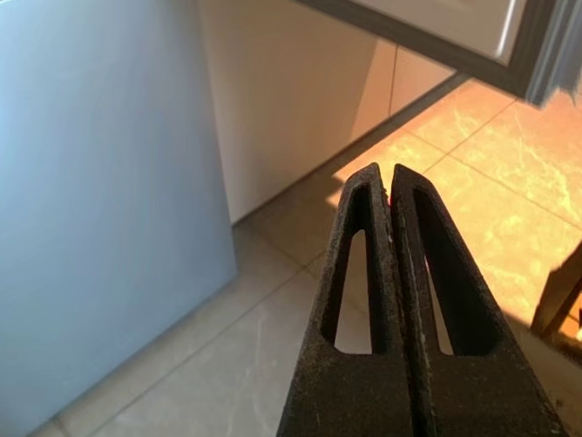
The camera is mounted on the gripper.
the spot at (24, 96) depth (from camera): 29 in
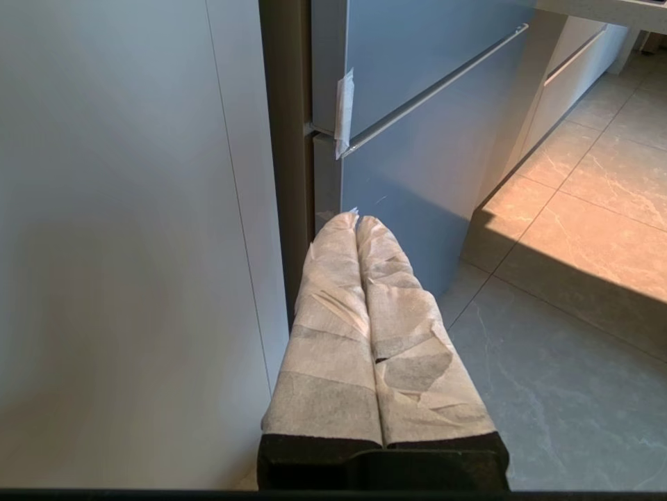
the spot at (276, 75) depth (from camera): 21 in
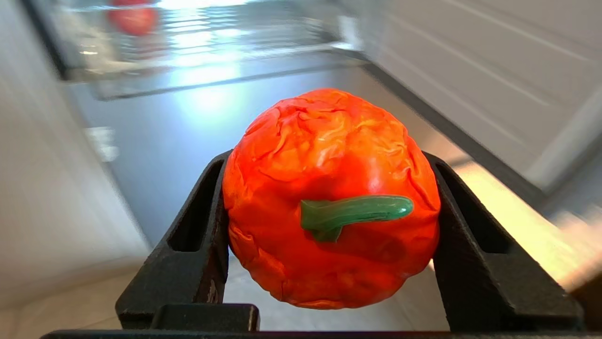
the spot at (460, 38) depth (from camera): 16 in
